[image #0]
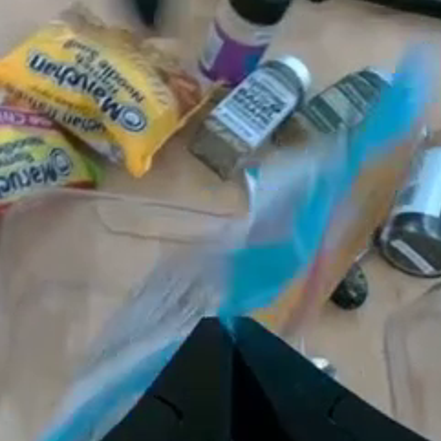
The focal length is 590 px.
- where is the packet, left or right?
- left
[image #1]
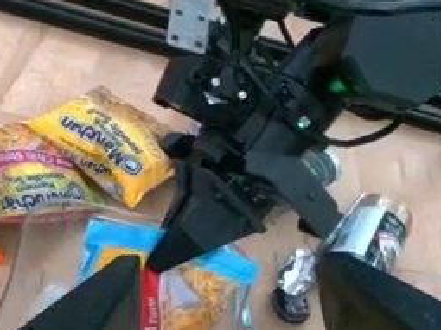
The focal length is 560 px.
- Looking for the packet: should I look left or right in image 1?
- left
